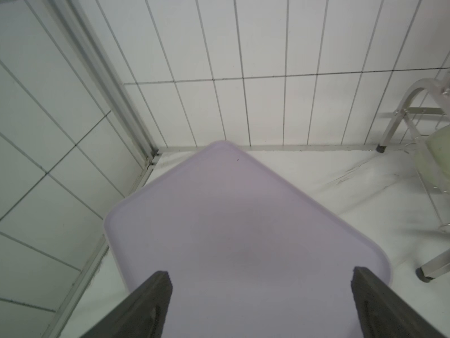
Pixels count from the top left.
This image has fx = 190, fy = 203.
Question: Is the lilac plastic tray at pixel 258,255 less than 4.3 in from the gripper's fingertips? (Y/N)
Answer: N.

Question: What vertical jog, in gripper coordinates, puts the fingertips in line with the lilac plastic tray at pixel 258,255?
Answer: Down: 5.3 in.

